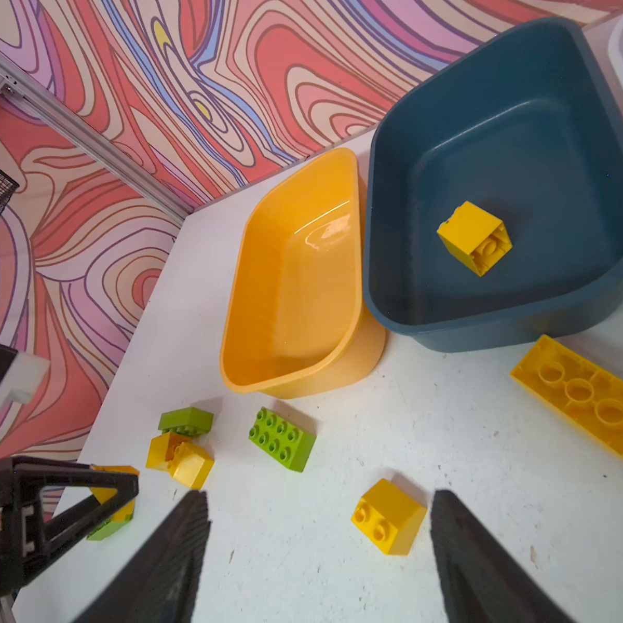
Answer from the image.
1. With the picture turned half a revolution, where would the yellow lego @ (x=474, y=232) lie relative to the gripper, left or right?
Left.
2. Suppose the right side of the image were blacked out. Would the dark blue container @ (x=508, y=135) be hidden?
Yes.
